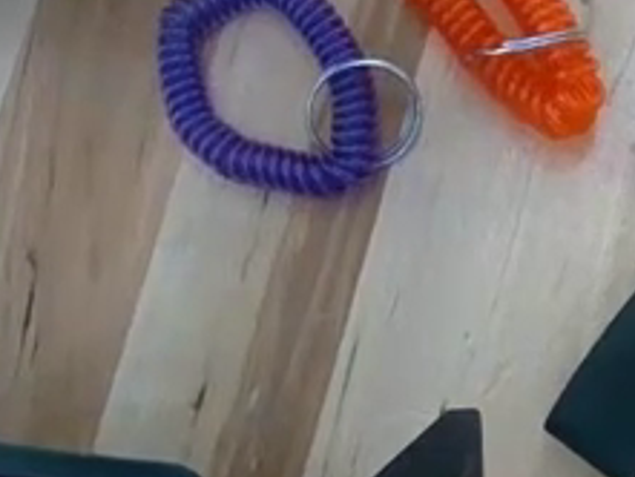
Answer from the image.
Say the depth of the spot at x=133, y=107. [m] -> 0.212 m.
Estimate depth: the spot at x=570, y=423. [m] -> 0.163 m.
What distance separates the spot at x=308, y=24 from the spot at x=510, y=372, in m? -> 0.083 m.
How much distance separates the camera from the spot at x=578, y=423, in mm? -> 163 mm.
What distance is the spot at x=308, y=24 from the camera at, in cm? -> 20.0 cm.
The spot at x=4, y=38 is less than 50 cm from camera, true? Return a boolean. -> True
